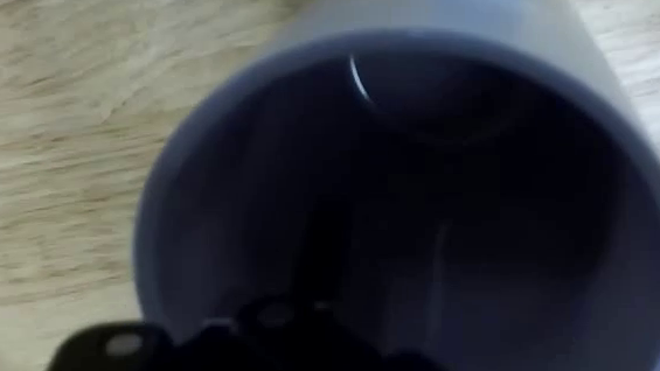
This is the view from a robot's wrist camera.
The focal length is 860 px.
The picture puts the spot at (39,125) at a depth of 27.9 centimeters.
From the viewpoint of this photo, the spot at (99,350) is 11.1 centimeters away.
The spot at (619,57) appears at a camera distance of 23.4 centimeters.
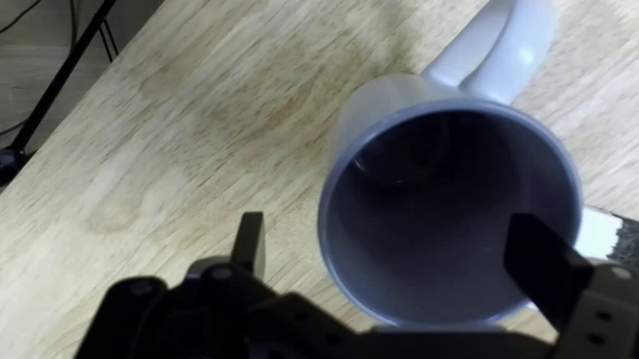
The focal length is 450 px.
The picture puts the spot at (363,13) at a depth of 24.7 centimeters.
From the viewpoint of this photo, the spot at (105,143) is 27.7 centimeters away.
The spot at (620,191) appears at a camera distance of 27.9 centimeters.
